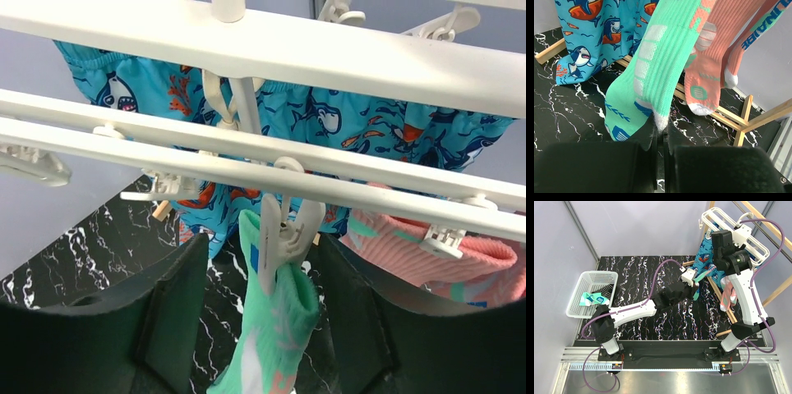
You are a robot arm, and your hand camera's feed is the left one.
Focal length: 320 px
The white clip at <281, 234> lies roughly 0.8 in from the fingertips.
